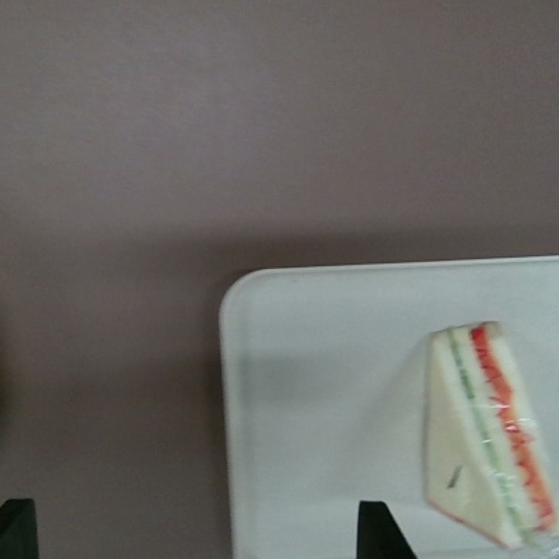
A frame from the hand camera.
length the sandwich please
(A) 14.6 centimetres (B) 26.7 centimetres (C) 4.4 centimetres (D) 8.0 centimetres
(A)
